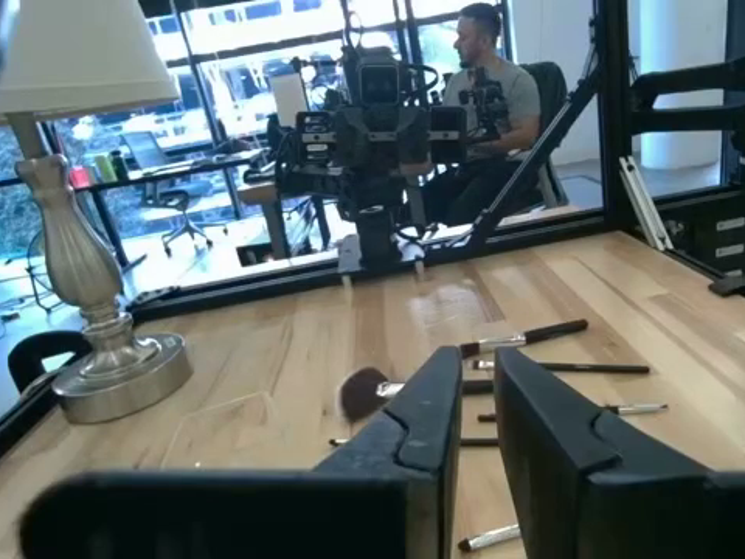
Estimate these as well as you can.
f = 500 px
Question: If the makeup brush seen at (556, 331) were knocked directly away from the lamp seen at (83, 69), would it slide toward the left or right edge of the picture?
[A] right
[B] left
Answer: A

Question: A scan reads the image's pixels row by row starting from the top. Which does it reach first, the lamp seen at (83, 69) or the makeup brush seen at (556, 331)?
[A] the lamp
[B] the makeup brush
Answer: A

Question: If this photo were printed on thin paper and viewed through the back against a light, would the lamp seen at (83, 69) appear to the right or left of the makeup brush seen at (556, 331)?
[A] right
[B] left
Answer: A

